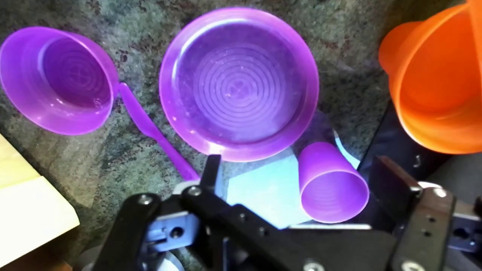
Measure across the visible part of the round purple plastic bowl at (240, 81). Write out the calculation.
True span ≈ 18.3 cm
Edge pixels: (163, 59), (315, 109)
Apparent span = sqrt((315 - 163)^2 + (109 - 59)^2) = 160 px
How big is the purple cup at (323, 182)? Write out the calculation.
True span ≈ 9.6 cm
Edge pixels: (300, 155), (353, 217)
Apparent span = sqrt((353 - 300)^2 + (217 - 155)^2) = 82 px
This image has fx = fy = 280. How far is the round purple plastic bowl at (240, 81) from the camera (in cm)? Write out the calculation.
Depth = focal length * true span / apparent span = 280 * 18.3 / 160 = 32.0 cm
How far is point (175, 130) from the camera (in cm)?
37.2
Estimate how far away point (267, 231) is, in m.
0.084
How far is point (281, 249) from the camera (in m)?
0.074
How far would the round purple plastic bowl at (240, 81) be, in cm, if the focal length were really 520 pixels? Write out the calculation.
Depth = focal length * true span / apparent span = 520 * 18.3 / 160 = 59.5 cm
